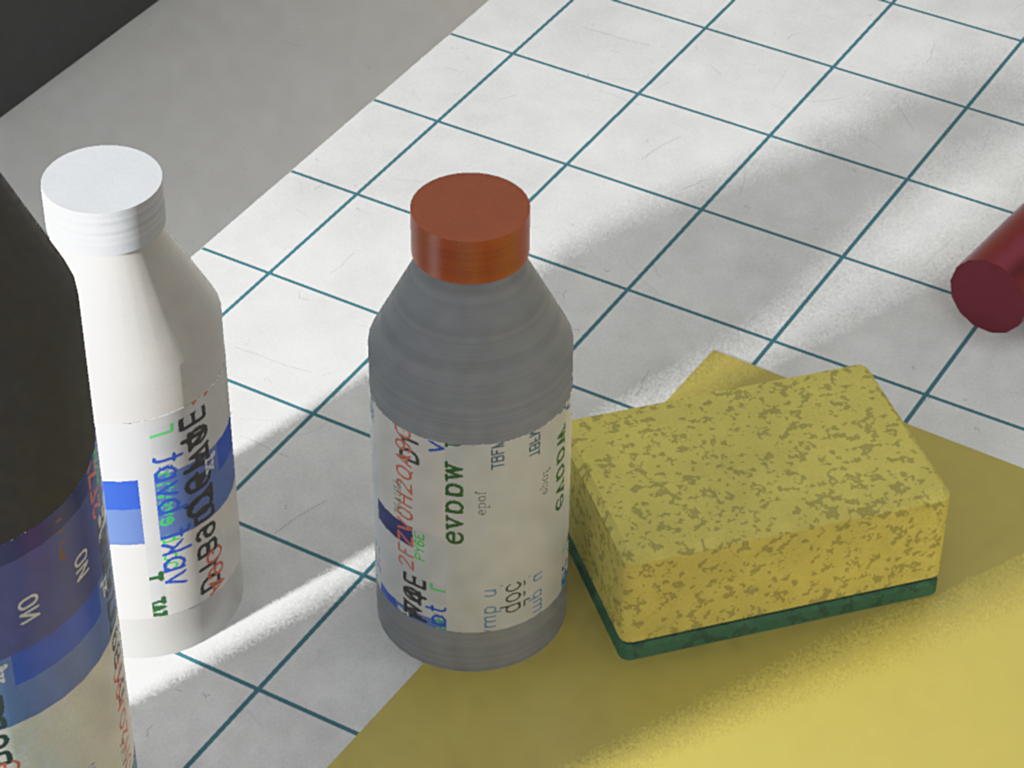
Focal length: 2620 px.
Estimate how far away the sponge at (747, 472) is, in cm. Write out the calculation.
True span ≈ 7.0 cm
Edges: (730, 389), (781, 627)
Span in the image = √((781 − 730)² + (627 − 389)²) = 243 px
Distance from the camera = focal length × true span ÷ span in the image = 2620 × 7.0 ÷ 243 = 75.5 cm
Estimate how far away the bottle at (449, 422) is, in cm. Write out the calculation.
True span ≈ 5.2 cm
Edges: (370, 422), (571, 422)
Span in the image = 571 − 370 = 201 px
Distance from the camera = focal length × true span ÷ span in the image = 2620 × 5.2 ÷ 201 = 67.8 cm
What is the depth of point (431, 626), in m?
0.708
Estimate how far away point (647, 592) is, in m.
0.703
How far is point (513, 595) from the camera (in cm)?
70.1
